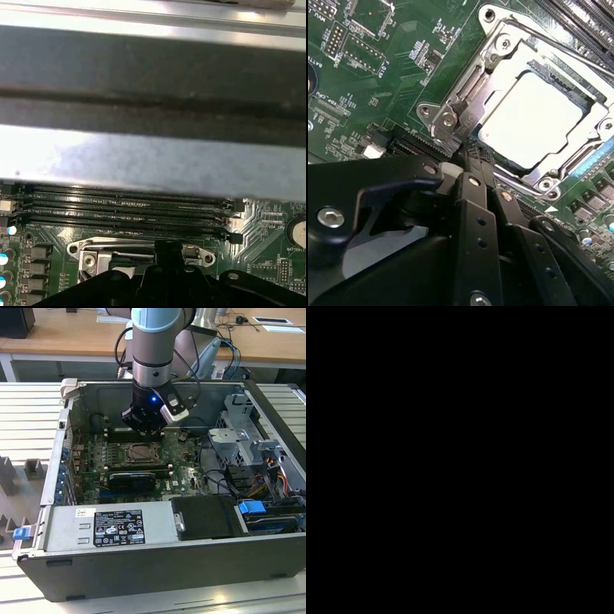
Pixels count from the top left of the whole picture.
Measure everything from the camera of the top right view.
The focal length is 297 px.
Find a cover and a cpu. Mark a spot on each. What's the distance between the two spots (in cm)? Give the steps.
Cover: pixel (505, 52), depth ≈ 13.5 cm
Cpu: pixel (531, 120), depth ≈ 15.1 cm
Gap in the image plane ≈ 3.2 cm
Depth gap = 15.1 − 13.5 = 1.6 cm
Distance = √(gap in the image plane² + depth gap²) = √(3.2² + 1.6²) = 3.6 cm
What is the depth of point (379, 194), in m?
0.09
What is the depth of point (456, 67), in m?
0.15
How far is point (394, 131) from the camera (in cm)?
16.2
